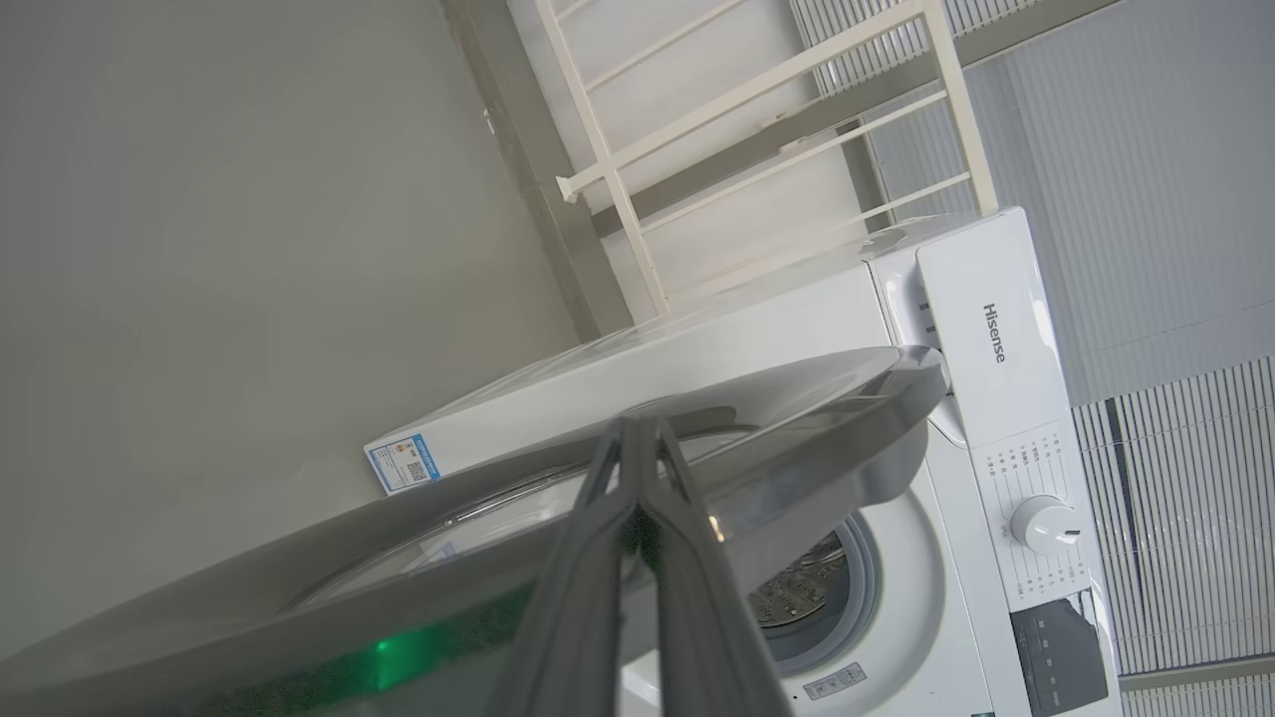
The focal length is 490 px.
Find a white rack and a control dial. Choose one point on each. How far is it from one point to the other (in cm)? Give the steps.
White rack: pixel (739, 99), depth ≈ 109.5 cm
Control dial: pixel (1036, 522), depth ≈ 43.9 cm
Gap across the image ≈ 79.2 cm
Depth gap = 109.5 - 43.9 = 65.6 cm
Distance = sqrt(gap across the image^2 + depth gap^2) = sqrt(79.2^2 + 65.6^2) = 102.8 cm
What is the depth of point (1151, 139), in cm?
97.1
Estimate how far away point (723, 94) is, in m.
1.11
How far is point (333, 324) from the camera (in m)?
0.73
